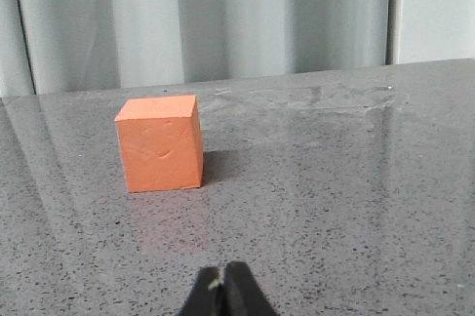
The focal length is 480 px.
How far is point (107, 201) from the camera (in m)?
0.379
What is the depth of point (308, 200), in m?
0.352
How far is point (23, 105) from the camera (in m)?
0.673
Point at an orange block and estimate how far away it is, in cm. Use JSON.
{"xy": [160, 139], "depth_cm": 37.0}
